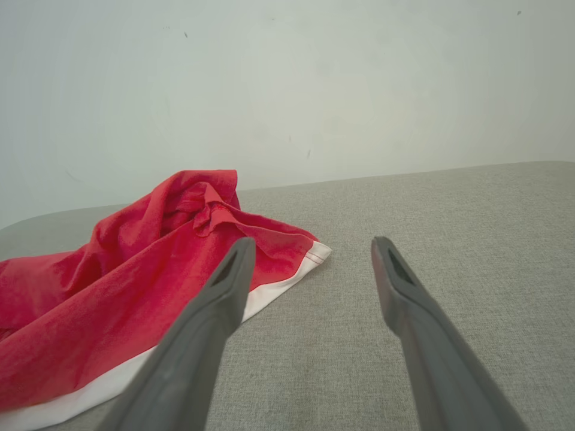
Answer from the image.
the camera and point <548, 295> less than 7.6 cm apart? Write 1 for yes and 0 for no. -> 0
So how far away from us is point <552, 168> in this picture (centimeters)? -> About 35.2 cm
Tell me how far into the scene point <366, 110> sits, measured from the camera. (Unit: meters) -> About 0.523 m
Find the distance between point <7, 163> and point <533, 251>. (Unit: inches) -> About 39.9 in
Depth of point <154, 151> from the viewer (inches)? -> About 25.5 in
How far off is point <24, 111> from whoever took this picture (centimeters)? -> About 65.8 cm
